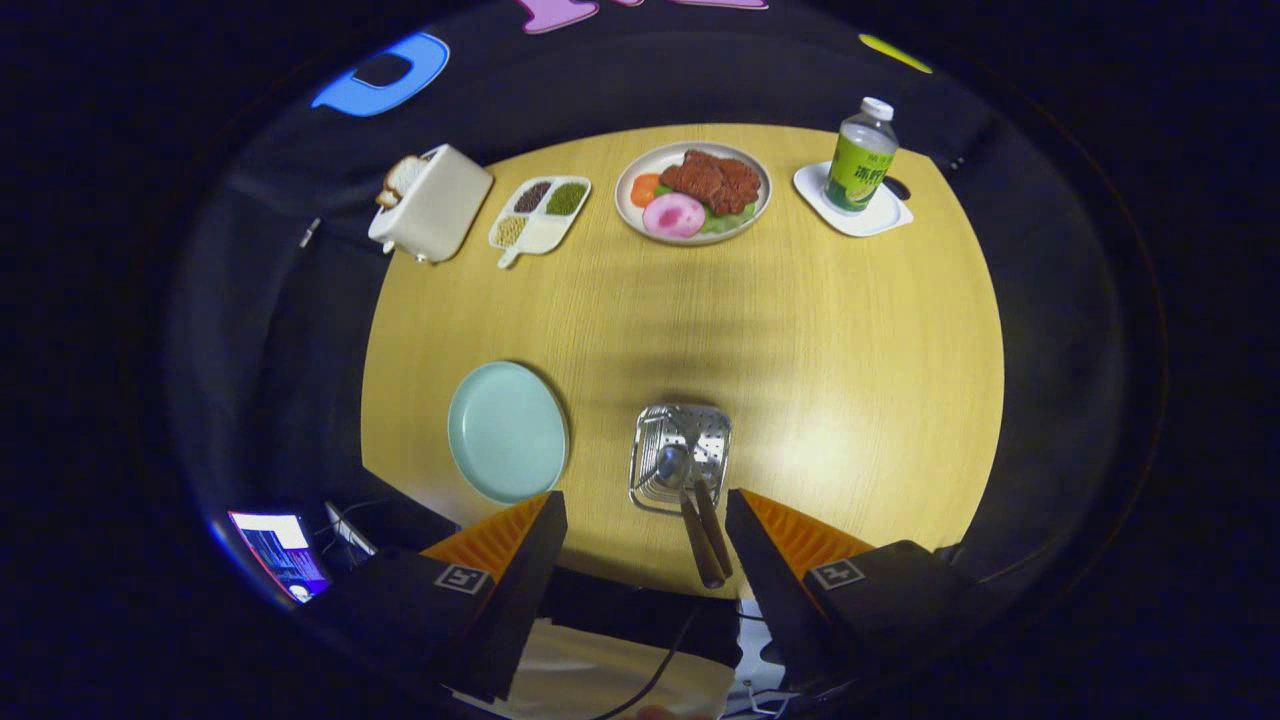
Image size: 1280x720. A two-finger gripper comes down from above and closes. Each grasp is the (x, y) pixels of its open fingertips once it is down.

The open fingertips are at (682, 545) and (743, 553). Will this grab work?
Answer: Yes

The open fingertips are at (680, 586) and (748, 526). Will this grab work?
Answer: No

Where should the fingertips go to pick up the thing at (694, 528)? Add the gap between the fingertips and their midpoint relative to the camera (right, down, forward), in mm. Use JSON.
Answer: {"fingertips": [[672, 545], [752, 547]], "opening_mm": 44, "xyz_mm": [34, 107, 151]}

